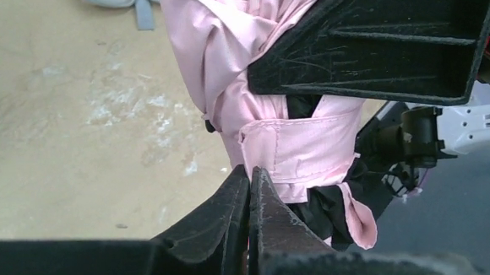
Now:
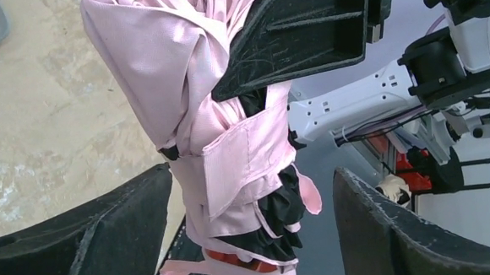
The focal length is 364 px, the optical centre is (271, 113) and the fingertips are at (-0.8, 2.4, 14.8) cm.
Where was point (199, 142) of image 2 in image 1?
[229, 125]
